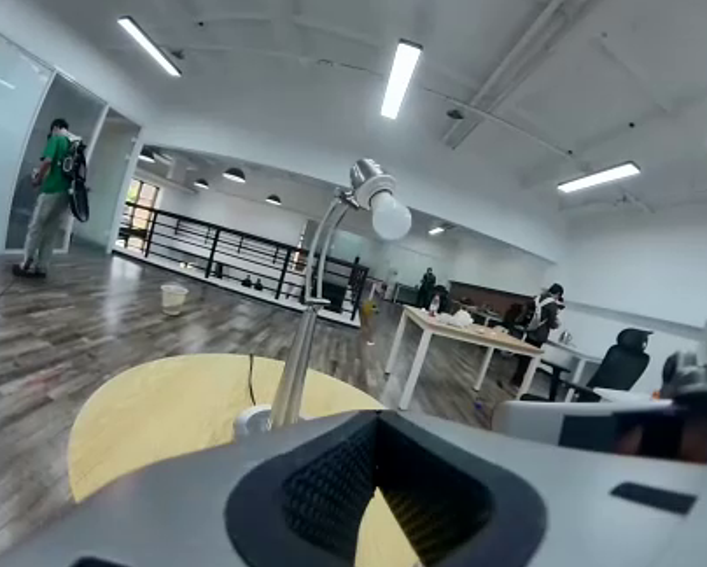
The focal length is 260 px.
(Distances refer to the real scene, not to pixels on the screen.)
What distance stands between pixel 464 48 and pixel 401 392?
146.16 inches

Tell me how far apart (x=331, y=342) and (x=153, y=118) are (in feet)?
17.377

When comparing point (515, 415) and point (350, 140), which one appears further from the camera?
point (350, 140)

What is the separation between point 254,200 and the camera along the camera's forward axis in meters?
5.256

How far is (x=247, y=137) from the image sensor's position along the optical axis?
4053mm

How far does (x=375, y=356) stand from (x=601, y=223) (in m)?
4.367

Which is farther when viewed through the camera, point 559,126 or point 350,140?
point 350,140

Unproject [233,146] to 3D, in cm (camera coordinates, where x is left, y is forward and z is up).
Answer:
(208.7, 406.5, 234.1)

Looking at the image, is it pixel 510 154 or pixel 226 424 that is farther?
pixel 510 154

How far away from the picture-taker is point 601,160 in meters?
2.605

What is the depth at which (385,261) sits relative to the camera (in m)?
5.581

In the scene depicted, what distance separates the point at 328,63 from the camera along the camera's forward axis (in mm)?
2343

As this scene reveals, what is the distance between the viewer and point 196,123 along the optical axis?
399.0 centimetres

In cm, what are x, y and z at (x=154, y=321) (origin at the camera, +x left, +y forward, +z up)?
(187.6, 219.9, -35.9)

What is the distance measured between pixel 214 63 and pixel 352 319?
487.7 cm

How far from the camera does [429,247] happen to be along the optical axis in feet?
18.084

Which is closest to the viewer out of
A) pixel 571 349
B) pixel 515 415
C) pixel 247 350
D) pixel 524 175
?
pixel 515 415

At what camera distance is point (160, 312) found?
2.431 m

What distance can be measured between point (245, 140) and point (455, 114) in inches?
135.07

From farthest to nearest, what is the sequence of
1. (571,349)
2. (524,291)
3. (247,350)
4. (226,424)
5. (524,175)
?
1. (524,291)
2. (524,175)
3. (571,349)
4. (247,350)
5. (226,424)

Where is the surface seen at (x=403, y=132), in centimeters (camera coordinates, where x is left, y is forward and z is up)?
(-80.9, 400.6, 254.6)

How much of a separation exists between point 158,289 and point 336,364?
2548mm

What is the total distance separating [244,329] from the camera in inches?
108.35
